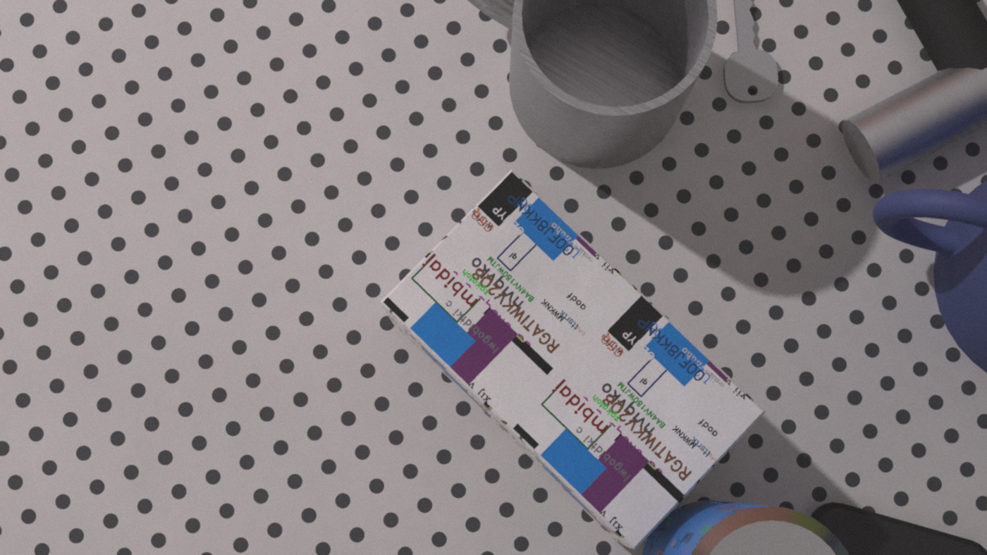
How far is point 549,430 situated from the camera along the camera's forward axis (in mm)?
520

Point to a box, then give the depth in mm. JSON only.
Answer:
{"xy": [571, 360], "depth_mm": 523}

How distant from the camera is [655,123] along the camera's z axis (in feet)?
1.803

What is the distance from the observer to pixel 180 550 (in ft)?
1.936

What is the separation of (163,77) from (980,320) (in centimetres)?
32.3

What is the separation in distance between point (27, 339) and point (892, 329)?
0.333m

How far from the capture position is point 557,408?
0.521 metres

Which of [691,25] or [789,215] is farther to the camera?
[789,215]

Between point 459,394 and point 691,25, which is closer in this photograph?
point 691,25

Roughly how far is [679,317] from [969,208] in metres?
0.124

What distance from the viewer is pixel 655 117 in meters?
0.537

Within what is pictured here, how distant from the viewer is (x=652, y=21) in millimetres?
610

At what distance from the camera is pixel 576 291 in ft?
1.725

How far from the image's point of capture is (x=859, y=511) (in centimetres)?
58.5

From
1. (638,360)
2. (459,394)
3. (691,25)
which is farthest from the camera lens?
(459,394)

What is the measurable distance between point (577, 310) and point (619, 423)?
0.132 feet

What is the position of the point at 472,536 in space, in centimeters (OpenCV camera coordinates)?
(-0.8, 9.8, 59.1)

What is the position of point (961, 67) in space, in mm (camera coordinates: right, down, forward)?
(177, -80, 592)
